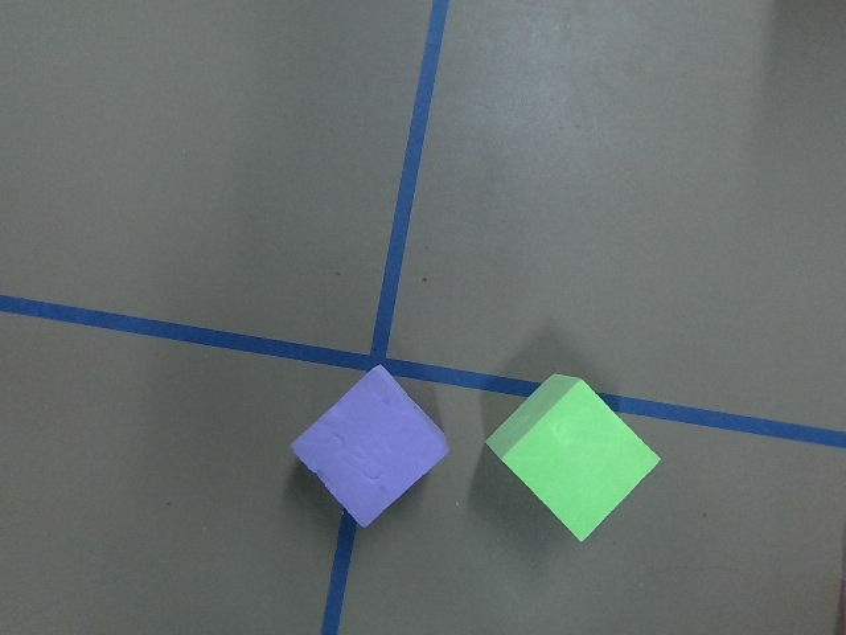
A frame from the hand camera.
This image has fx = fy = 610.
Input: If the photo were rotated 180 degrees, which side of the purple cube at pixel (x=374, y=442) would the green cube at pixel (x=562, y=442) be on, right or left?
Output: left
Input: Seen from the camera, does reaching the green cube at pixel (x=562, y=442) from its left put the hand between the purple cube at pixel (x=374, y=442) and the green cube at pixel (x=562, y=442)?
Output: yes
